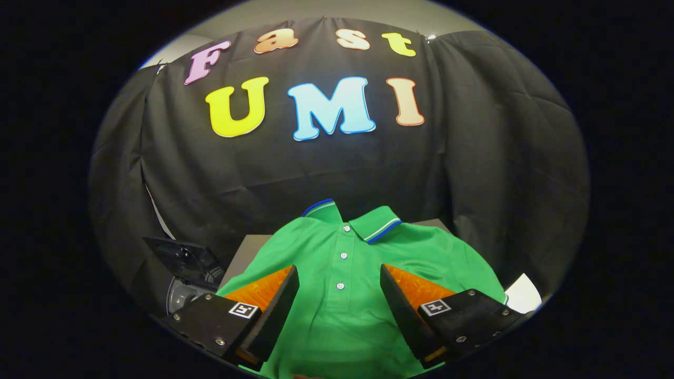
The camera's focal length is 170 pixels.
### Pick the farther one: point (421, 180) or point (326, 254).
It's point (421, 180).

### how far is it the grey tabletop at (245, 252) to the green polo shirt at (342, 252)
Roughly 18.0 centimetres in a straight line.

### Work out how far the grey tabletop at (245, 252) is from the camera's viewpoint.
Around 25.0 centimetres.

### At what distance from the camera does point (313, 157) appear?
I'd estimate 73.0 centimetres.

